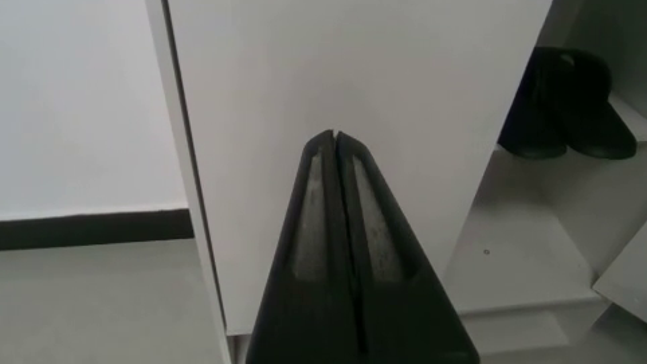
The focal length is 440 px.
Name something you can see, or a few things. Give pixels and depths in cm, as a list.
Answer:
- black slippers [569,106]: 49.2 cm

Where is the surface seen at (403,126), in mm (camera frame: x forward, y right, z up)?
(331, 59, 41)

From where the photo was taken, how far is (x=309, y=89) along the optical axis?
291mm

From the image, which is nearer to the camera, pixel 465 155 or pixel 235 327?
pixel 465 155

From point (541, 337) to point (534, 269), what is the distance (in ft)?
0.485

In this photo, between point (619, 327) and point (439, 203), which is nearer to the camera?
point (439, 203)

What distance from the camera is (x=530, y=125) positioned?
0.469m

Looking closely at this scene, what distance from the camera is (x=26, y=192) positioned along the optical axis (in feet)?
2.196

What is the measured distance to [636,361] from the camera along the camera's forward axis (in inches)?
27.57

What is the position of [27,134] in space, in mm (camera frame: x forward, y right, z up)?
(601, -423, 67)

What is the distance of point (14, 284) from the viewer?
27.62 inches

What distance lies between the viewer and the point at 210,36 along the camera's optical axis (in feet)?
0.825

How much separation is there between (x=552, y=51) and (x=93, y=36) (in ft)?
1.847

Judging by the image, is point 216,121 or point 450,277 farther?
point 450,277

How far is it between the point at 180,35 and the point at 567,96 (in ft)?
1.441

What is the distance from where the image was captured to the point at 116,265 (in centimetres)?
73.6

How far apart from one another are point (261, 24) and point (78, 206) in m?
0.596

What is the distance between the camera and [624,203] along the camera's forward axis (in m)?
0.552
